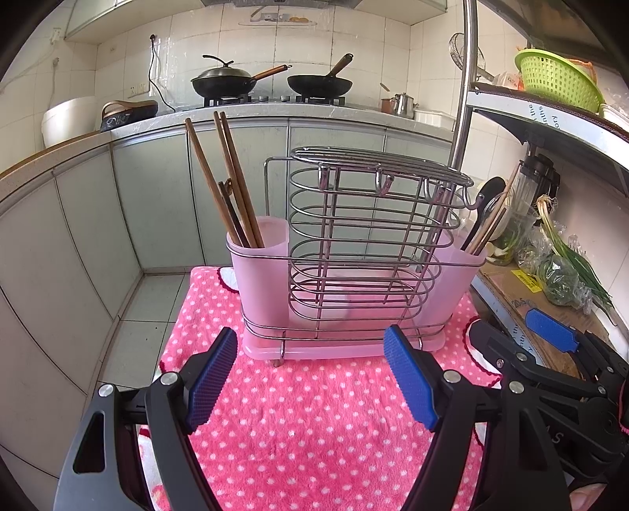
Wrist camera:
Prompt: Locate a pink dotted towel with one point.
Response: 307,417

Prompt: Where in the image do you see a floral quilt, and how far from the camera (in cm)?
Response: I can't spot any floral quilt.

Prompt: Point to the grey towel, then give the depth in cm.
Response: This photo doesn't show any grey towel.

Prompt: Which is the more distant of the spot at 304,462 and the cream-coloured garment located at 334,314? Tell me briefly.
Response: I can't tell, because I don't see any cream-coloured garment.

